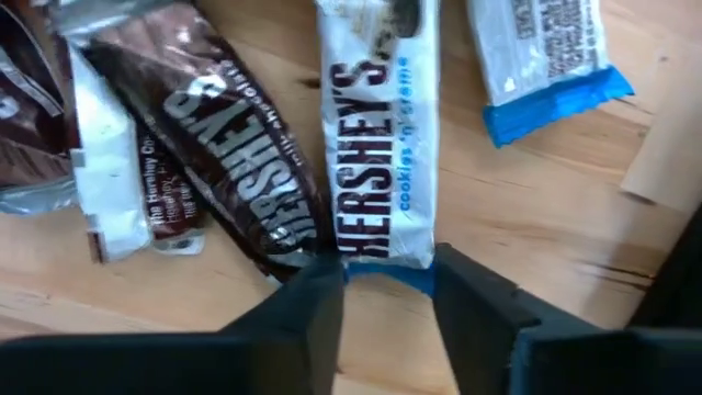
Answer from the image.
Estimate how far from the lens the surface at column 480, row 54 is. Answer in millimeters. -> approximately 83 mm
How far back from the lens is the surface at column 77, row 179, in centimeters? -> approximately 7.7 cm
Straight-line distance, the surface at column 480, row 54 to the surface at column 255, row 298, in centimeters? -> approximately 9.1 cm
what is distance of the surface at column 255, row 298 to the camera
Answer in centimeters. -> approximately 10.8 cm
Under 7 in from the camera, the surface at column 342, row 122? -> yes
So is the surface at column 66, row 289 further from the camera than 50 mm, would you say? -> yes
